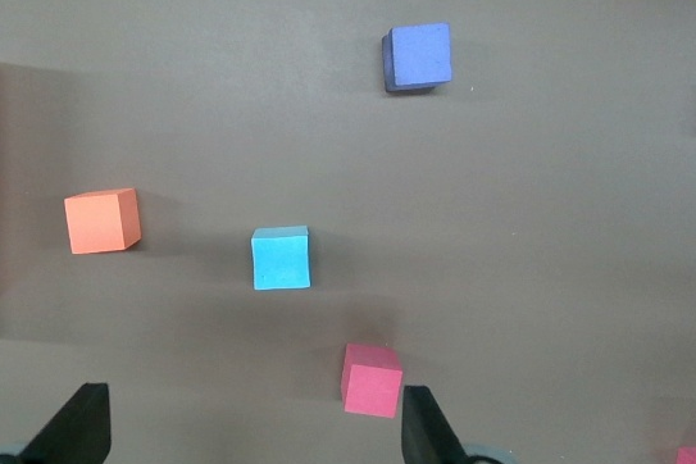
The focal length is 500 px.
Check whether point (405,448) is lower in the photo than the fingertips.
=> Yes
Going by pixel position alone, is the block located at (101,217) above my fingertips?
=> Yes
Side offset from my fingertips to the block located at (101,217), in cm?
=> Left: 19 cm
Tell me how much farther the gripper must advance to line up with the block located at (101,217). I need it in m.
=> Approximately 0.38 m
